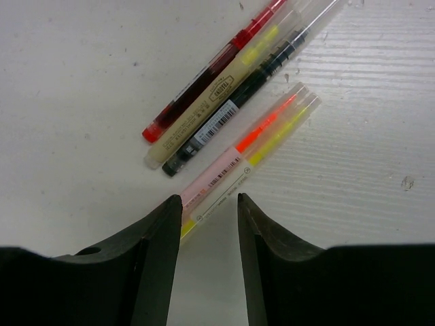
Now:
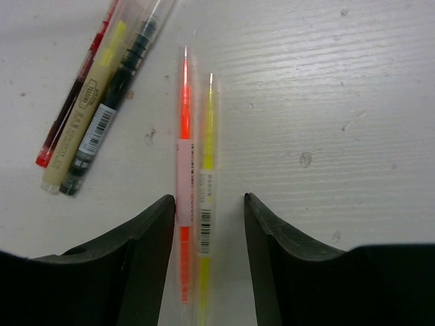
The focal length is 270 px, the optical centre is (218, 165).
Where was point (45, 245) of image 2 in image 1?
[131, 214]
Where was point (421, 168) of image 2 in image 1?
out of view
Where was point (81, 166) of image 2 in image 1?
[191, 153]
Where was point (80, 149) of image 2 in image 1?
[196, 137]
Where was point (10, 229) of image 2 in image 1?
[101, 190]
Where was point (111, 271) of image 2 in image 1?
on the gripper
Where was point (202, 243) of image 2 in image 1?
hidden
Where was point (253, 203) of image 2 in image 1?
on the gripper
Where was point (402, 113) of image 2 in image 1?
out of view
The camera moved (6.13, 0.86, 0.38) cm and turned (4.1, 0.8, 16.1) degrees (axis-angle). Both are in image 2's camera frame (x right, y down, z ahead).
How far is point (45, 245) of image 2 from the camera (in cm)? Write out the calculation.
Same point in image 1: (131, 214)
Lens distortion: small
Without the rotation = (131, 214) rotated by (-4.1, -0.8, -16.1) degrees = (145, 258)
Disparity in x = 145 − 45 = 100 px
Pixels from centre = 145 − 218 = -73 px
Depth = (focal length × move right − pixels from centre × move ahead) / disparity = (270 × 6.13 − (-73) × 0.38) / 100 = (1655.1 − (-27.74)) / 100 = 1682.84 / 100 = 16.8 cm
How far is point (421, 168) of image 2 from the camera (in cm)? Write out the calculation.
Same point in image 1: out of view, so can't triangulate
Estimated depth ≈ 14.1 cm
